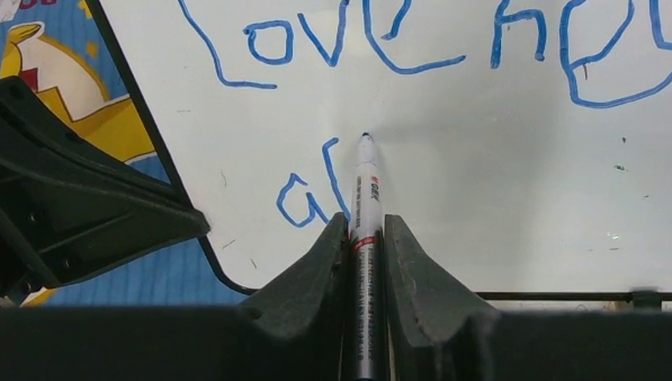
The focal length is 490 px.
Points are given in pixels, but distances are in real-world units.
range pixel (527, 51) to pixel (153, 65): 15.0 centimetres
range pixel (400, 231) to pixel (112, 184): 17.6 centimetres
range pixel (198, 29) to pixel (125, 34): 3.2 centimetres
camera depth of pixel (527, 51): 16.7 centimetres
pixel (112, 184) depth from viewpoint: 24.9 centimetres
pixel (402, 80) vs pixel (400, 231) farther: pixel (402, 80)
pixel (153, 65) depth: 20.7 centimetres
